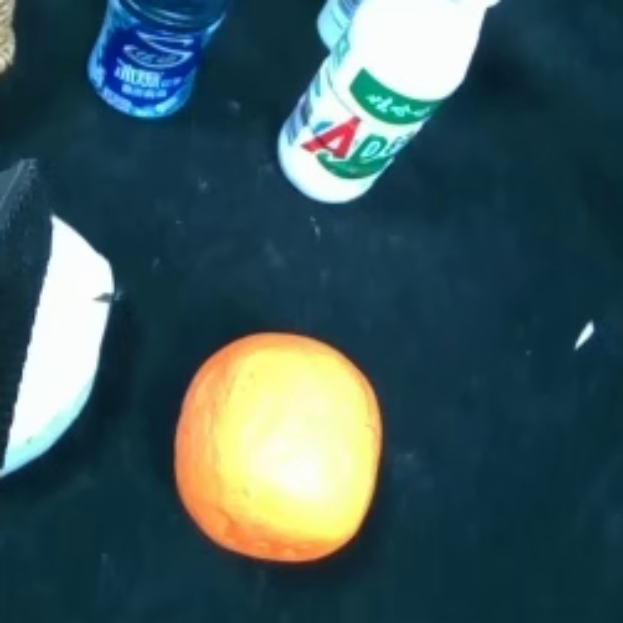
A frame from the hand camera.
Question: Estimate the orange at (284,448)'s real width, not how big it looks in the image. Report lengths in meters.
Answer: Around 0.068 meters

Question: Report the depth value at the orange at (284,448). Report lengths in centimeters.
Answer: Around 24.9 centimeters

